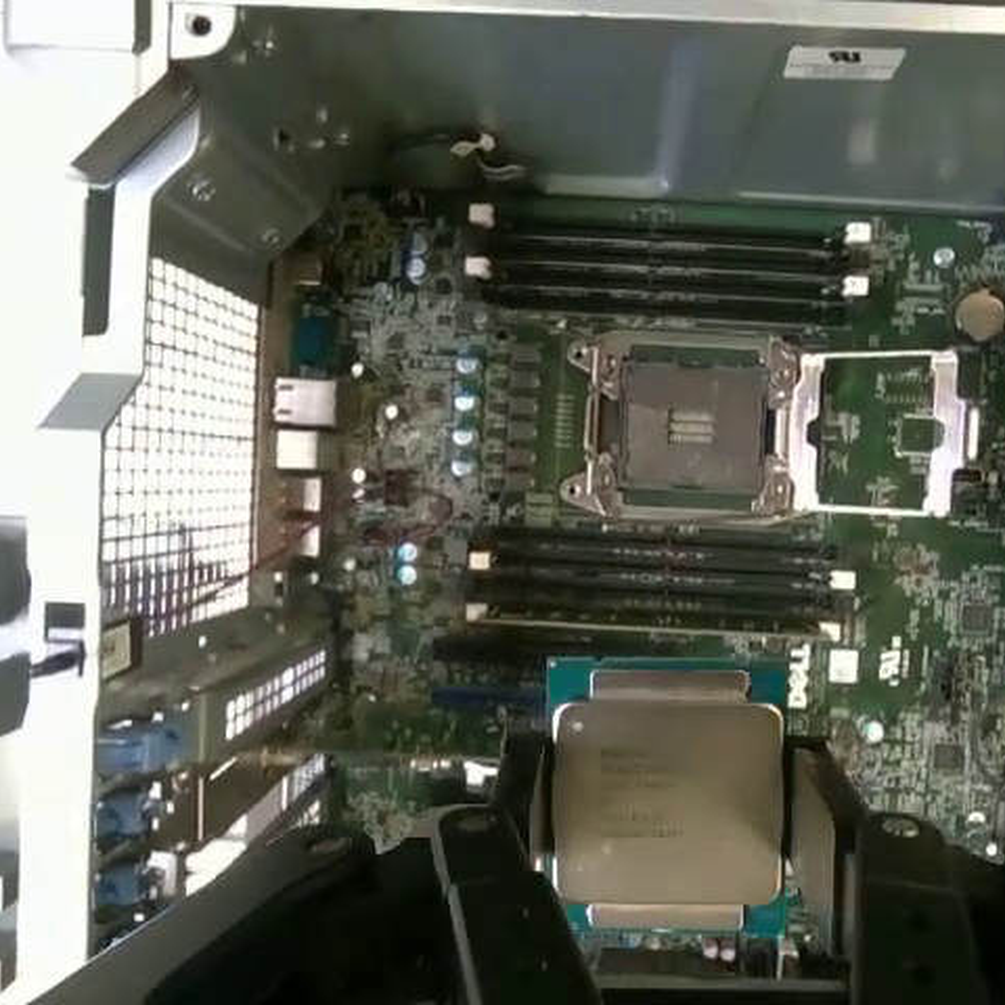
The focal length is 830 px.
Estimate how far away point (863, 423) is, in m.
0.339
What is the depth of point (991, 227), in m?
0.337
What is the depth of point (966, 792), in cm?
34.3
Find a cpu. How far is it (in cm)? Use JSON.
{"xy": [666, 807], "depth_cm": 15.4}
